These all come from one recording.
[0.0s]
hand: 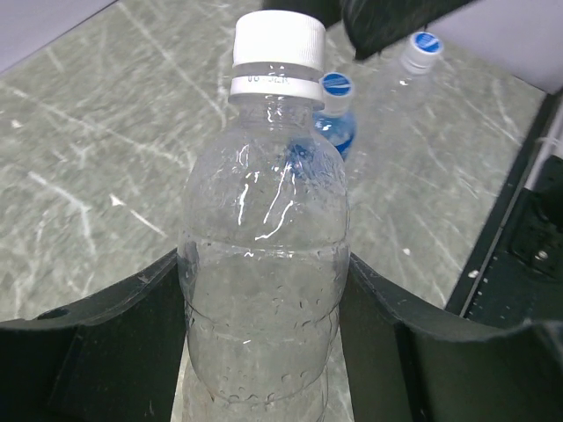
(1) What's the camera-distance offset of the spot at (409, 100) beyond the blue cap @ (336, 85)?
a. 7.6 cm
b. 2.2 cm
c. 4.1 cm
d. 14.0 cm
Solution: a.
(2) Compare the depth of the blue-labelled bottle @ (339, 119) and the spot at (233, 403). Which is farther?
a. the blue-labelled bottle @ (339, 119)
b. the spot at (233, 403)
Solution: a.
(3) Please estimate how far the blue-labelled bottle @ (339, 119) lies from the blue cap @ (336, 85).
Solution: 2.9 cm
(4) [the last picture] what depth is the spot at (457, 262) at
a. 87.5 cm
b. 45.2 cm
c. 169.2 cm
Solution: b.
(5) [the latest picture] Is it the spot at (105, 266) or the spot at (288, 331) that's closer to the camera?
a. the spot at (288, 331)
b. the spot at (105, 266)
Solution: a.
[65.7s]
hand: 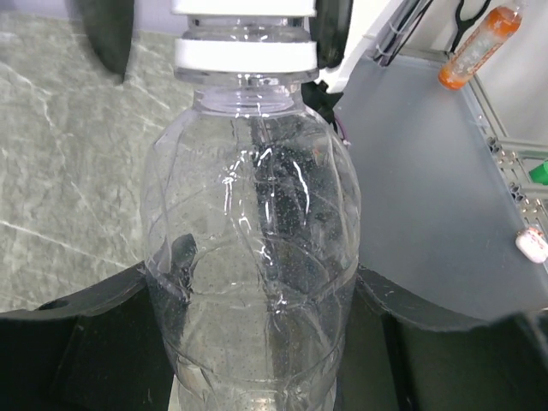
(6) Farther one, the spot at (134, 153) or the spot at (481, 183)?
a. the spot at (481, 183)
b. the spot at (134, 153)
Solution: a.
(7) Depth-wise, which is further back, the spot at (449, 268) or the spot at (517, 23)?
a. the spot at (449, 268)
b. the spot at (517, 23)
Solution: b.
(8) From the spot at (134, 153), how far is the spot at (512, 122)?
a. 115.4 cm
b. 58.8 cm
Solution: a.
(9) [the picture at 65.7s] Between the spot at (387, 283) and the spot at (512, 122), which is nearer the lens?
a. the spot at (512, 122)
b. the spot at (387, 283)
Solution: b.
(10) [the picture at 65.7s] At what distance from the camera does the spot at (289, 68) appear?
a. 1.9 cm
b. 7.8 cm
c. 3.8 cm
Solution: b.
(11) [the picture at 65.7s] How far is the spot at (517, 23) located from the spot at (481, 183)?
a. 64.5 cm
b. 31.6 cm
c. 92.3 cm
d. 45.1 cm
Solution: b.
